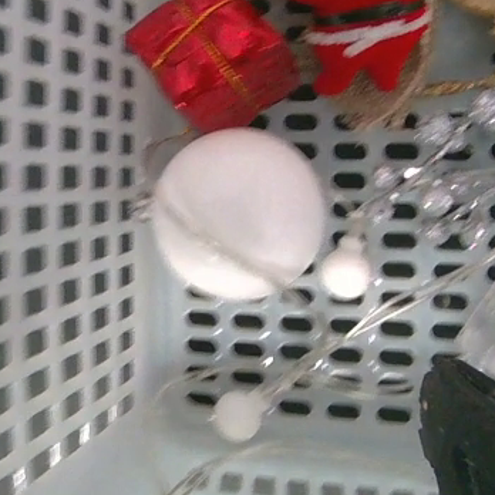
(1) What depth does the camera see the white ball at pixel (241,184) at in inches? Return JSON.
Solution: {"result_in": 6.0}
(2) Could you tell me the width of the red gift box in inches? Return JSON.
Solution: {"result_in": 1.3}
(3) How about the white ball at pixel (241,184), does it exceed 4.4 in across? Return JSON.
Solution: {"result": false}
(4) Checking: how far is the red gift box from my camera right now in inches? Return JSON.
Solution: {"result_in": 6.1}
